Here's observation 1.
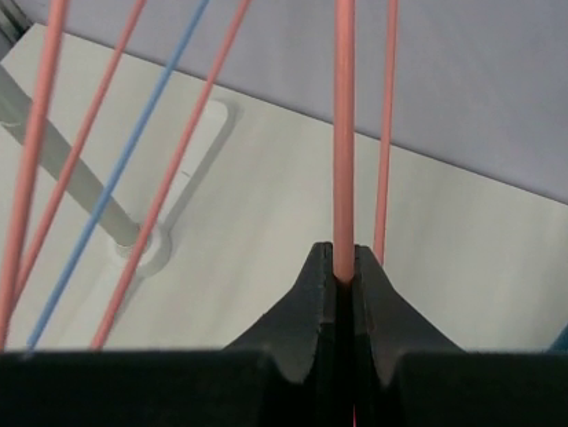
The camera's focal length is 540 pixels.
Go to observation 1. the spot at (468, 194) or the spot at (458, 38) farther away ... the spot at (468, 194)
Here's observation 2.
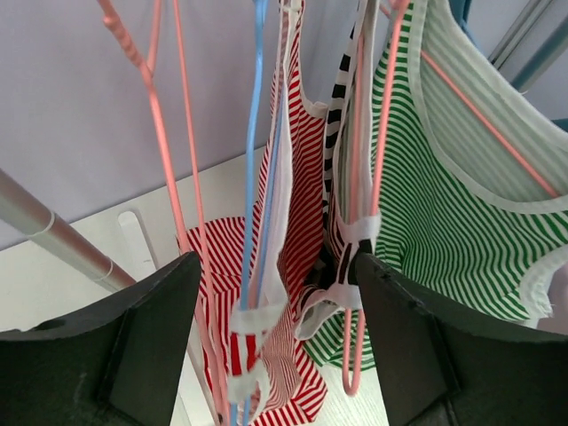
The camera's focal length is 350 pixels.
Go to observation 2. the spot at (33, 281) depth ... 53.5 cm
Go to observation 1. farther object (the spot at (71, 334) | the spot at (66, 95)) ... the spot at (66, 95)
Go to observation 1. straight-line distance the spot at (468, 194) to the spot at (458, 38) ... 20.0 cm
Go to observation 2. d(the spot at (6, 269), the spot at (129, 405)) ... 61.7 cm
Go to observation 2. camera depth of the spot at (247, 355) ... 17.4 cm
